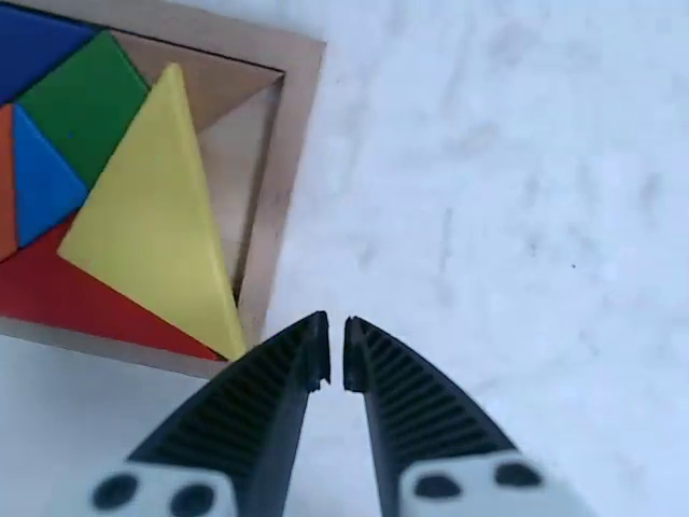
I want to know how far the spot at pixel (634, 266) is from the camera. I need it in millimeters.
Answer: About 166 millimeters from the camera.
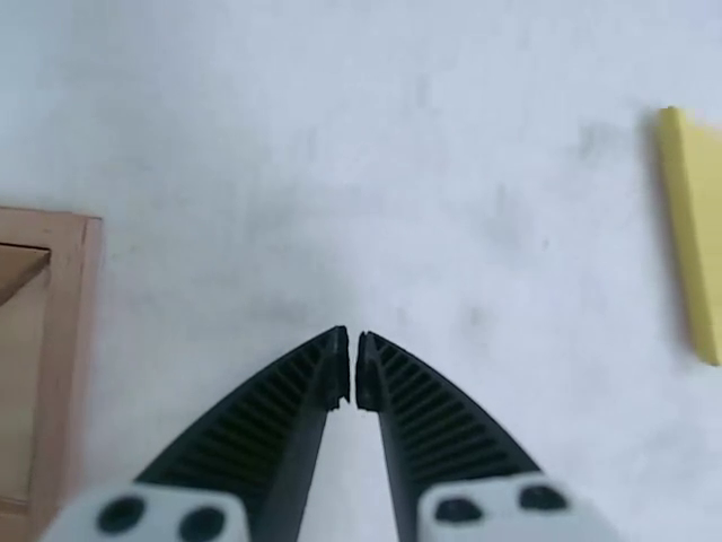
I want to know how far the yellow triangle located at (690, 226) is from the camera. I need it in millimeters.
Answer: About 139 millimeters from the camera.
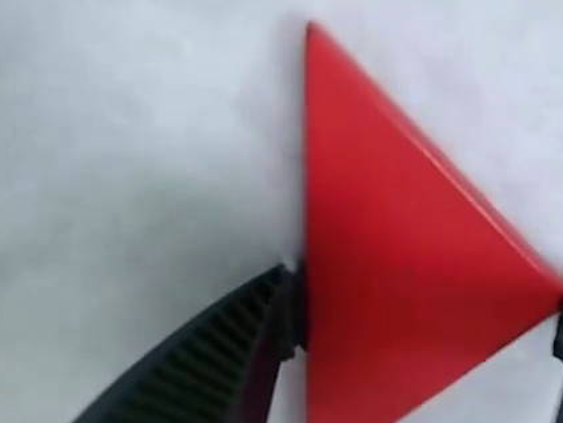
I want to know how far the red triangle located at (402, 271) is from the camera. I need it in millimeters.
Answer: About 109 millimeters from the camera.
